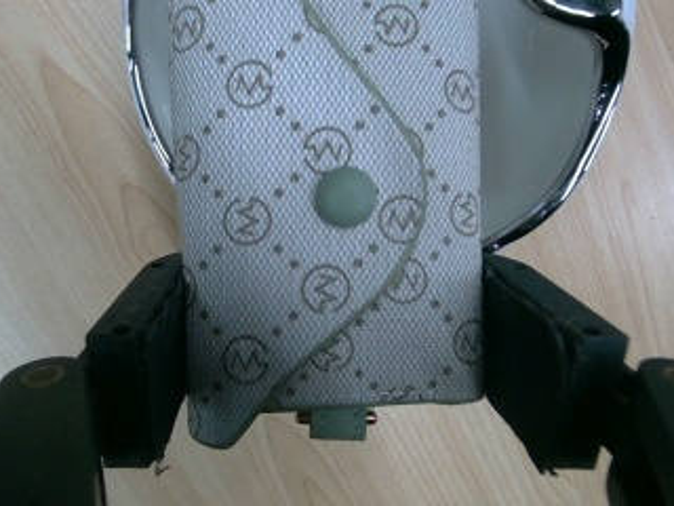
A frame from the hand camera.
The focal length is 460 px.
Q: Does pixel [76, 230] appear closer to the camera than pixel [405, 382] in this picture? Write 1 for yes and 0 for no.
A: 0
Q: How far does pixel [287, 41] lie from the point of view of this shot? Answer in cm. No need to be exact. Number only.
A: 8
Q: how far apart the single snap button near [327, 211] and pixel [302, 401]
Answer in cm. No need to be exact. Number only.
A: 3
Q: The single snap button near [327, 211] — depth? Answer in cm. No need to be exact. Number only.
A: 8
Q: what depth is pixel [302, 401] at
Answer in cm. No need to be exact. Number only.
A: 8
